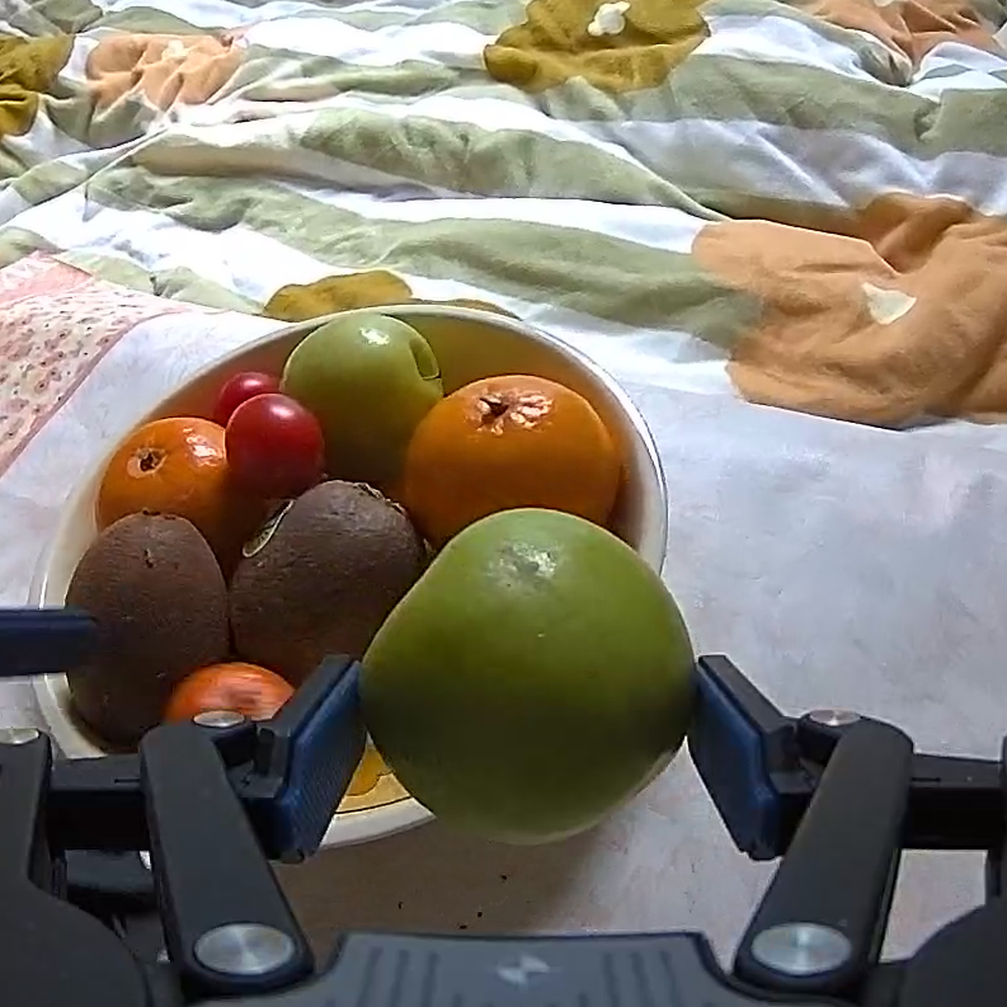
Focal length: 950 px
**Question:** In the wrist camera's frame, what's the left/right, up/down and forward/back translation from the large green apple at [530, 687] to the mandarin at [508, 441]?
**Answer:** 0.4cm to the left, 3.3cm up, 14.2cm forward.

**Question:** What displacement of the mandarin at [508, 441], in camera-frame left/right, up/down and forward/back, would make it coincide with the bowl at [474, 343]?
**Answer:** 1.3cm to the left, 3.5cm up, 7.1cm forward.

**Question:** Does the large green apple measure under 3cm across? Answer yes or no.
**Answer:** No.

